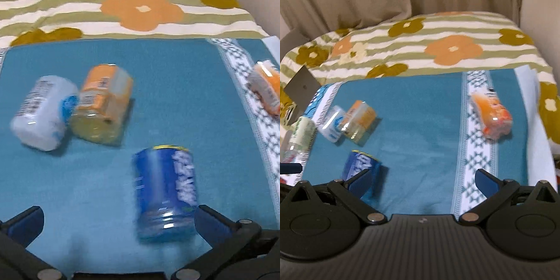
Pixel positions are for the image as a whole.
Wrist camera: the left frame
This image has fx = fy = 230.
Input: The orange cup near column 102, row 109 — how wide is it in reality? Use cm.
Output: 5.8 cm
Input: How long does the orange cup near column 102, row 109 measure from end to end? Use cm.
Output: 9.7 cm
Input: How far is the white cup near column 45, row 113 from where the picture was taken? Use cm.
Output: 24.2 cm
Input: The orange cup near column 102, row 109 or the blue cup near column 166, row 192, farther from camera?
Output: The orange cup
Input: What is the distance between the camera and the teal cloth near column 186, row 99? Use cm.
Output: 32.9 cm
